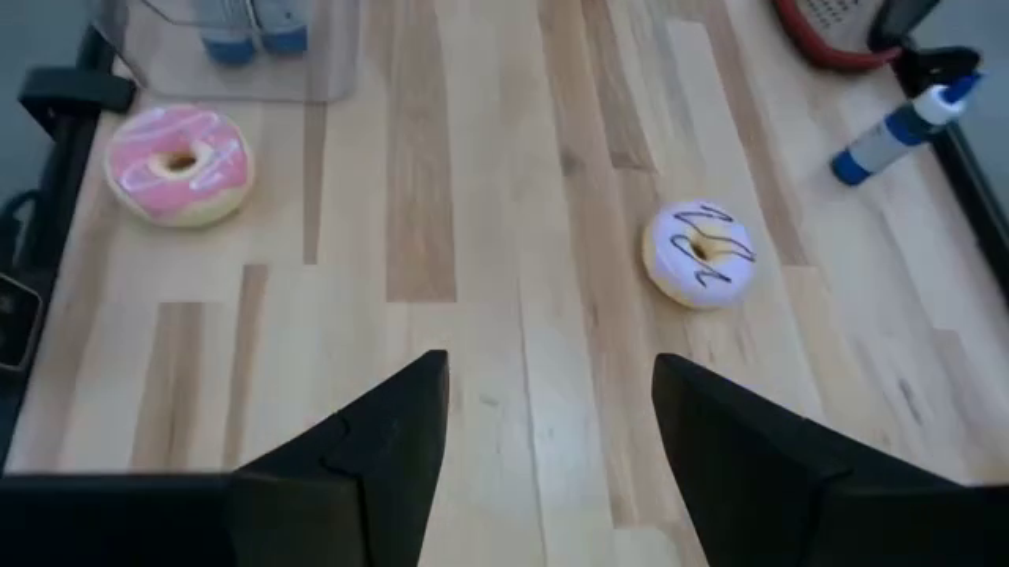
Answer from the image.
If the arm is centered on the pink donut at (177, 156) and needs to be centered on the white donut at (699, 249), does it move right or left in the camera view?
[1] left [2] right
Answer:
[2]
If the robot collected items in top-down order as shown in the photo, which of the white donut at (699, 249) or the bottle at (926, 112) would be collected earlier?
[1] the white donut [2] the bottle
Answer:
[2]
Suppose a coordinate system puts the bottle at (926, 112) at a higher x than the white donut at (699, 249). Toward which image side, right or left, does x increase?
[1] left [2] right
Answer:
[2]
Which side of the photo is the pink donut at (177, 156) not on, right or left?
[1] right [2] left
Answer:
[1]
